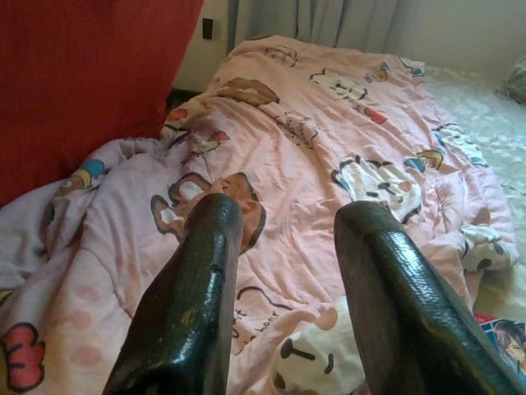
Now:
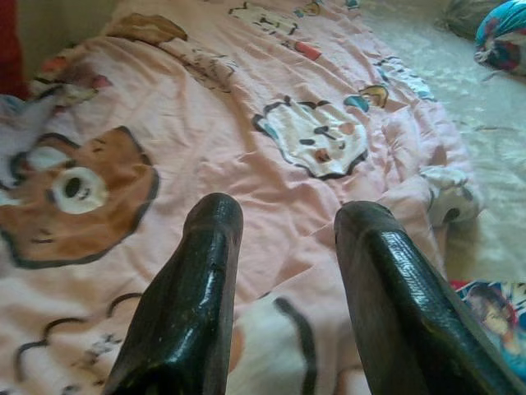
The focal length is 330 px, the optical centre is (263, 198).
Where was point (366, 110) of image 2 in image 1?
[423, 171]
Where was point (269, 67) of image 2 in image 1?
[343, 129]
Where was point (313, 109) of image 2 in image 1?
[378, 167]
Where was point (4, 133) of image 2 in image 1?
[162, 169]
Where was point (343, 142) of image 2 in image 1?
[401, 197]
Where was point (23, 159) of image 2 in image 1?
[176, 188]
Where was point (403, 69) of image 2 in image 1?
[459, 135]
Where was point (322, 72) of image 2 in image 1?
[386, 136]
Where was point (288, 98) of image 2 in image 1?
[358, 157]
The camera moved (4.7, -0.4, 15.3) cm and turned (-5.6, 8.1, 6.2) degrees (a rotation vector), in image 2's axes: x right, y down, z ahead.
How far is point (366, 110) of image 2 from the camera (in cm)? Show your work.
Match in image 1: (423, 171)
Lens distortion: small
Without the rotation = (423, 171) rotated by (5.6, -8.1, -6.2) degrees = (365, 126)
Disparity in y = 126 − 110 = 16 px
Pixels from centre = 126 − 198 = -72 px
Depth = (focal length × move down − pixels from centre × move ahead) / disparity = (330 × (-0.4) − (-72) × 15.3) / 16 = (-132 − (-1101.6)) / 16 = 969.6 / 16 = 60.6 cm
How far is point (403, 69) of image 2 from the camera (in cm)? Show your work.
Match in image 1: (459, 135)
Lens distortion: small
Without the rotation = (459, 135) rotated by (5.6, -8.1, -6.2) degrees = (395, 89)
Disparity in y = 89 − 69 = 20 px
Pixels from centre = 89 − 198 = -109 px
Depth = (focal length × move down − pixels from centre × move ahead) / disparity = (330 × (-0.4) − (-109) × 15.3) / 20 = (-132 − (-1667.7)) / 20 = 1535.7 / 20 = 76.8 cm
